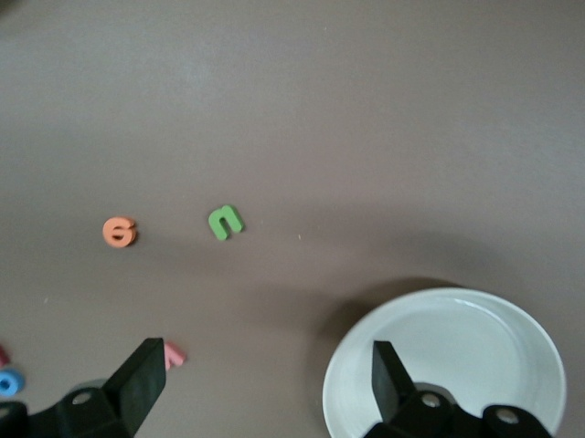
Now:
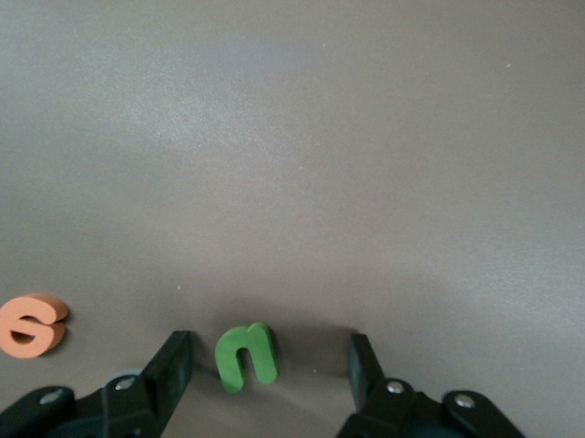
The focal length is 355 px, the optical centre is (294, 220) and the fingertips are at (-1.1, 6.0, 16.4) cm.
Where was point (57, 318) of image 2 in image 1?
[130, 225]
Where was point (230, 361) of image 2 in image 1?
[217, 225]
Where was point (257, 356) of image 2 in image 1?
[229, 220]
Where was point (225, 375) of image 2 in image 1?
[216, 232]
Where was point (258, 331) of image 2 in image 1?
[228, 209]
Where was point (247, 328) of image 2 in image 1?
[222, 207]
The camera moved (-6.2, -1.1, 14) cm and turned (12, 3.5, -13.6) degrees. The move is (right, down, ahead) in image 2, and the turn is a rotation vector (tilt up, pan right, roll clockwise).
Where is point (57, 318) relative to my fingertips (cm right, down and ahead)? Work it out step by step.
In image 1: (130, 225)
Lens distortion: small
Without the rotation = (130, 225) rotated by (-12, -3.5, 13.6) degrees = (95, 258)
Disparity in y = 258 − 318 = -60 px
Pixels from centre = 258 − 220 = 38 px
Depth = (focal length × move down − pixels from centre × move ahead) ÷ disparity = (355 × (-1.1) − 38 × 14) ÷ (-60) = (-390.5 − 532) ÷ (-60) = -922.5 ÷ (-60) = 15.4 cm
Right of the camera = (x − centre x) × depth ÷ focal length = (57 − 294) × 15.4 ÷ 355 = -10.3 cm
Down from the camera = (y − centre y) × depth ÷ focal length = (318 − 220) × 15.4 ÷ 355 = 4.3 cm
Offset = (right, down, depth) − fingertips = (-10.3, 4.3, 15.4) − (-1.1, 6.0, 16.4) = (-9.2, -1.7, -1.0) cm
Would the fingertips close on that exact spot? no
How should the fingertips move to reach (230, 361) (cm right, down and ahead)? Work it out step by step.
In image 1: (217, 225)
Lens distortion: small
Without the rotation = (217, 225) rotated by (-12, -3.5, 13.6) degrees = (184, 279)
Disparity in y = 279 − 361 = -82 px
Pixels from centre = 279 − 220 = 59 px
Depth = (focal length × move down − pixels from centre × move ahead) ÷ disparity = (355 × (-1.1) − 59 × 14) ÷ (-82) = (-390.5 − 826) ÷ (-82) = -1216.5 ÷ (-82) = 14.8 cm
Right of the camera = (x − centre x) × depth ÷ focal length = (230 − 294) × 14.8 ÷ 355 = -2.7 cm
Down from the camera = (y − centre y) × depth ÷ focal length = (361 − 220) × 14.8 ÷ 355 = 5.9 cm
Offset = (right, down, depth) − fingertips = (-2.7, 5.9, 14.8) − (-1.1, 6.0, 16.4) = (-1.6, -0.1, -1.6) cm
Would the fingertips close on that exact spot? yes
